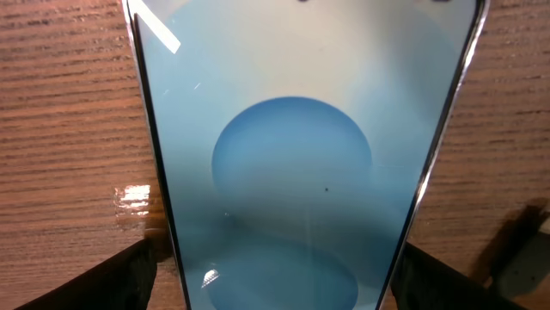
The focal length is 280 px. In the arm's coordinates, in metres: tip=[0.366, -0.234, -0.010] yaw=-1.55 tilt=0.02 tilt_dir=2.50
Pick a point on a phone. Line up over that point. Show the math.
Phone: at (298, 89)
Where the gripper would land: (272, 254)
Offset right in the picture: about 0.006 m
Offset up in the picture: about 0.058 m
Picture right, in the arm's axes = (cos(yaw), sin(yaw)) = (cos(-1.55), sin(-1.55)) = (0.021, -1.000)
Picture up, in the arm's axes = (-sin(yaw), cos(yaw)) = (1.000, 0.021)
Move = offset right * picture right + offset up * picture up = 0.006 * (0.021, -1.000) + 0.058 * (1.000, 0.021) = (0.058, -0.005) m
Goal = tip + move = (0.366, -0.234) + (0.058, -0.005) = (0.424, -0.239) m
Length of the move = sqrt(0.058^2 + (-0.005)^2) = 0.058 m
Already lined up (within 0.02 m)? 0.058 >= 0.02, so no
